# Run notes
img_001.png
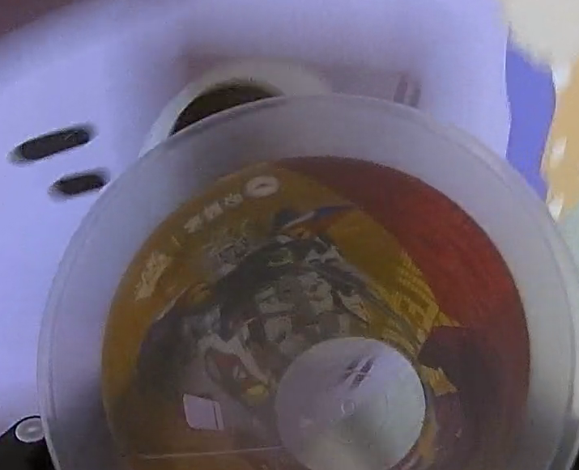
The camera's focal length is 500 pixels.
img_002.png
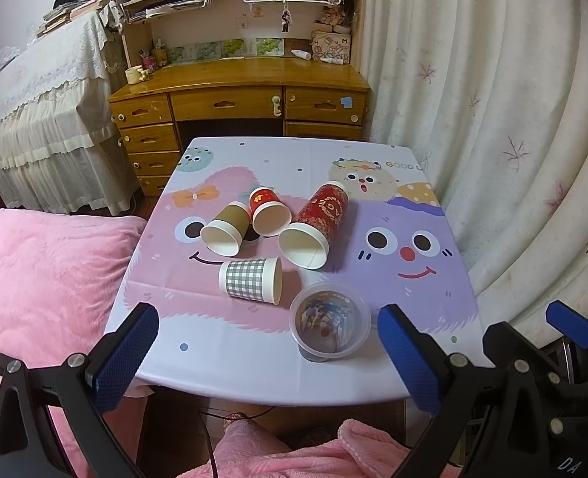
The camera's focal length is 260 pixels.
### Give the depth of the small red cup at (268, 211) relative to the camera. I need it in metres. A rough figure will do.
0.54 meters.

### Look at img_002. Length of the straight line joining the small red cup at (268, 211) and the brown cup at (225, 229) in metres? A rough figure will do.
0.10 meters.

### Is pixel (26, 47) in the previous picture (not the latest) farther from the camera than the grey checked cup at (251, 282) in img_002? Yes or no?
No.

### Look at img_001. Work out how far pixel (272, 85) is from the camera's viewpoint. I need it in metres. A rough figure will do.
0.17 meters.

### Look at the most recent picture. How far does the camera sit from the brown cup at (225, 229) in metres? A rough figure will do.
0.52 meters.

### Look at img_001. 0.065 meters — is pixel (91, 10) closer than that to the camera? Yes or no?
No.

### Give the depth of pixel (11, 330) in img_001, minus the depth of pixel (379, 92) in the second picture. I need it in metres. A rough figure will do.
-0.91 meters.

